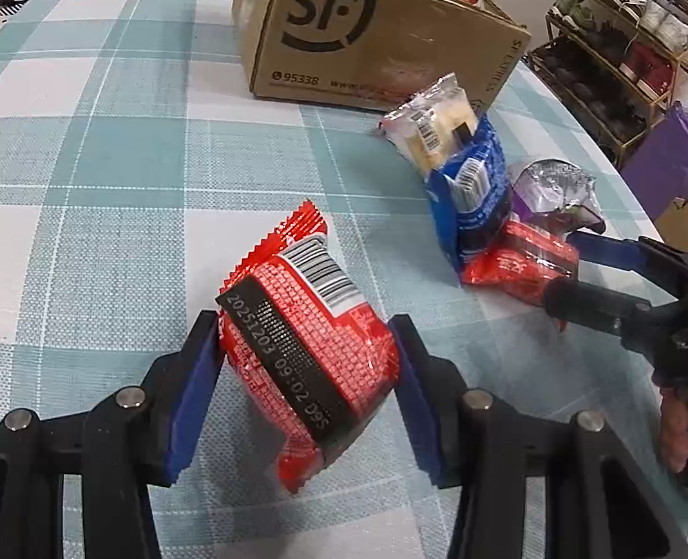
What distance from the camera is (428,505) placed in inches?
5.91

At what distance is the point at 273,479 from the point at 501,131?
358 mm

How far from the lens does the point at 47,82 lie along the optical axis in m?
0.197

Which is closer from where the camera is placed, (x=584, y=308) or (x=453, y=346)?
(x=584, y=308)

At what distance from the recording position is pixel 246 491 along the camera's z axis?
13.2 cm

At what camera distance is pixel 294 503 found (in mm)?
135

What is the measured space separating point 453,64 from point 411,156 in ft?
0.341

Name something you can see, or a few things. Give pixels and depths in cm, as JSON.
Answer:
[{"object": "box", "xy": [369, 33], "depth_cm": 22.2}, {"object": "checked tablecloth", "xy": [57, 174], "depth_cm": 16.8}, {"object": "red snack packet", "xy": [310, 350], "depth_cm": 11.2}]

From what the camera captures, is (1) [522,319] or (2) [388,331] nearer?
(2) [388,331]

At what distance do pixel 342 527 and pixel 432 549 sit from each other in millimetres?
43

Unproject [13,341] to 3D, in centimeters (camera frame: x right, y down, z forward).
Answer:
(-13.5, 3.2, 12.2)

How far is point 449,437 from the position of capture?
0.082 meters

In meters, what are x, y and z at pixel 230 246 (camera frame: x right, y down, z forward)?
(-0.054, -0.015, 0.185)

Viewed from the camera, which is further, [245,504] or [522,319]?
[522,319]

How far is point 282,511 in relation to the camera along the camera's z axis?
0.433 feet

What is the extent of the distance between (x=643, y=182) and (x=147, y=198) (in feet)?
5.361

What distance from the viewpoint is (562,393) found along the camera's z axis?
20.5 cm

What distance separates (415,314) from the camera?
201 mm
